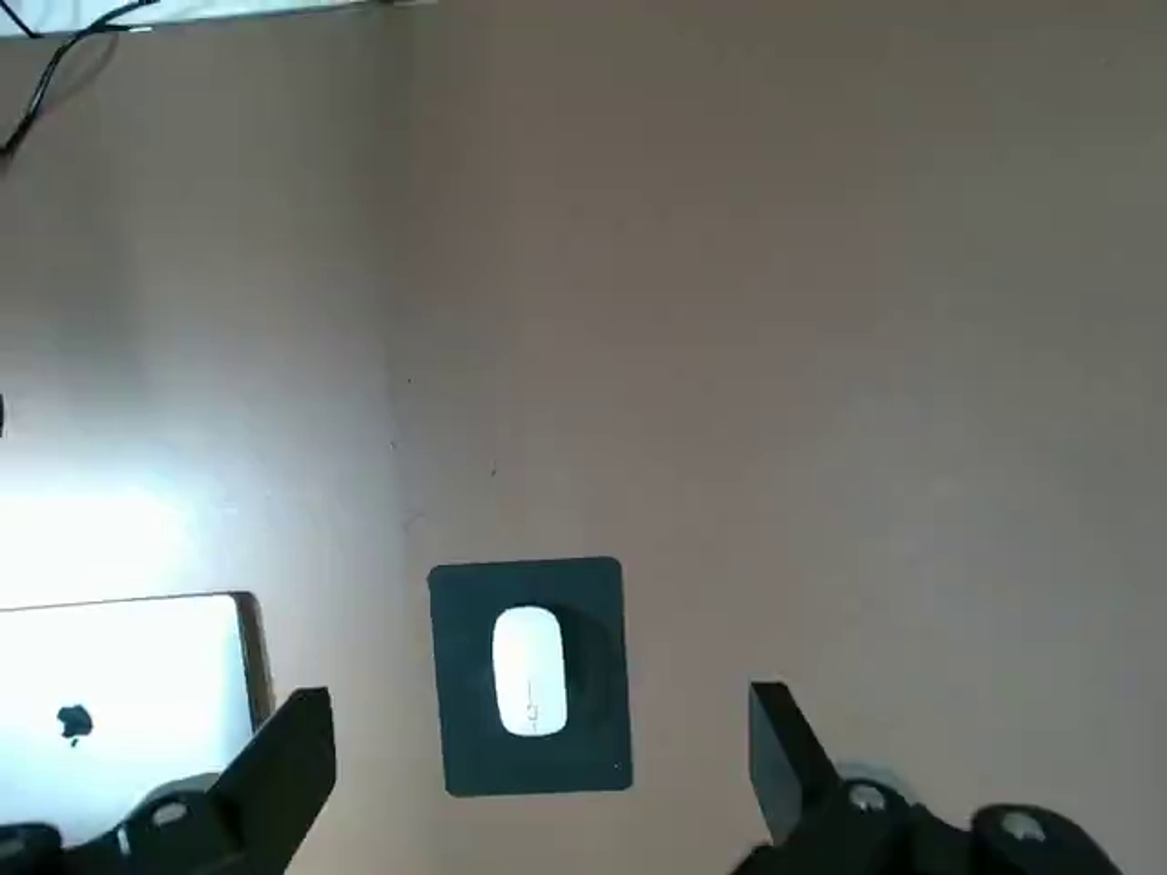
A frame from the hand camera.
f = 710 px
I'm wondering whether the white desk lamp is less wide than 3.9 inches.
not in this picture

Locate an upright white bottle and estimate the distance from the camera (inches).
not in this picture

Is there a mouse in this image?
yes

